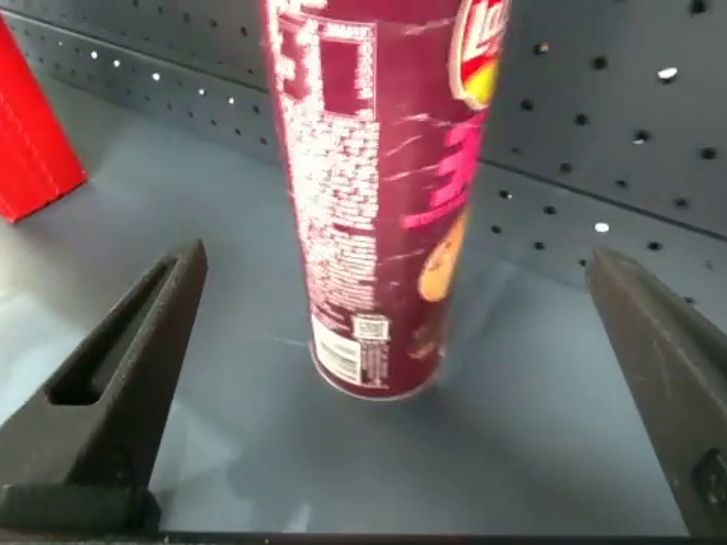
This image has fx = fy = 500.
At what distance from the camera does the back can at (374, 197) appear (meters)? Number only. 0.14
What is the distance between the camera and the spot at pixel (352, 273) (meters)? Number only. 0.17
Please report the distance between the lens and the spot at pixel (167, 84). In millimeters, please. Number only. 368
